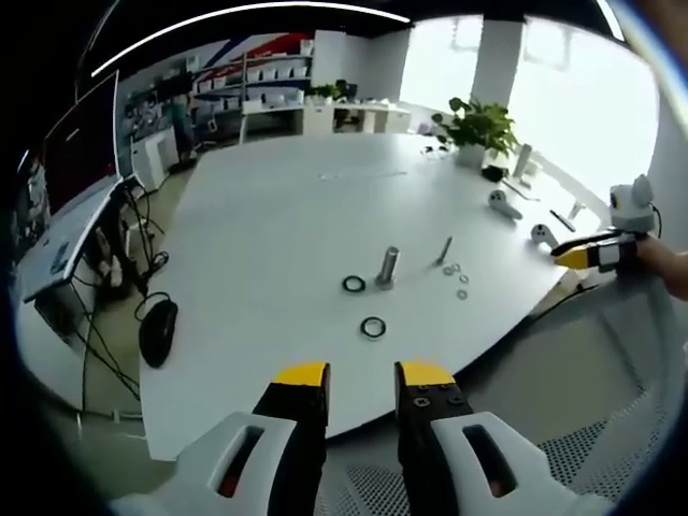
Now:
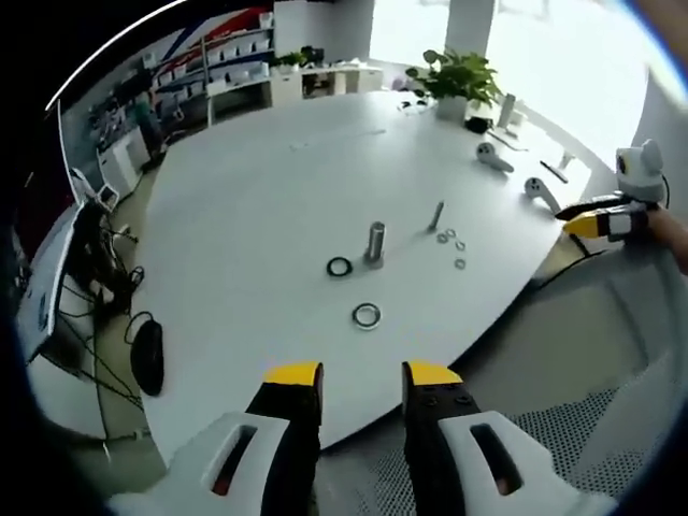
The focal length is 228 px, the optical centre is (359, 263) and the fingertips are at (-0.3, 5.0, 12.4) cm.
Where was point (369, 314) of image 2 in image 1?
[376, 327]
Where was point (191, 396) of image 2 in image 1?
[193, 377]
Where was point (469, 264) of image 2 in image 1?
[470, 296]
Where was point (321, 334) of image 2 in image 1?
[330, 342]
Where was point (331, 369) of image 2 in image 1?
[336, 371]
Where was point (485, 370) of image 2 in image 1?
[479, 390]
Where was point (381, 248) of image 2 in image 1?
[392, 271]
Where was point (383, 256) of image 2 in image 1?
[393, 280]
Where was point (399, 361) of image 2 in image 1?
[393, 363]
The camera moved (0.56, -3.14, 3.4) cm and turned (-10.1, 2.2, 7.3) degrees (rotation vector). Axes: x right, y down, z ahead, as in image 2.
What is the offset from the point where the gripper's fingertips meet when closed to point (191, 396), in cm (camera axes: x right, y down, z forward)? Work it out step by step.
Match in image 1: (193, 377)
Lens distortion: too large to triangulate
Depth ~ 18.7 cm
Right of the camera ~ -20.6 cm
Down from the camera ~ 16.4 cm
Offset = (right, down, depth) - fingertips = (-20.6, 16.4, 18.7) - (-0.3, 5.0, 12.4) = (-20.3, 11.4, 6.3) cm
Would closing now pinch that exact spot? no
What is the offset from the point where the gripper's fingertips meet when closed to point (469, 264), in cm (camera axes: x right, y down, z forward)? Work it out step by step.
Match in image 1: (470, 296)
Lens distortion: too large to triangulate
Depth ~ 32.1 cm
Right of the camera ~ 16.8 cm
Down from the camera ~ 0.3 cm
Offset = (right, down, depth) - fingertips = (16.8, 0.3, 32.1) - (-0.3, 5.0, 12.4) = (17.1, -4.7, 19.7) cm
Would closing now pinch that exact spot? no
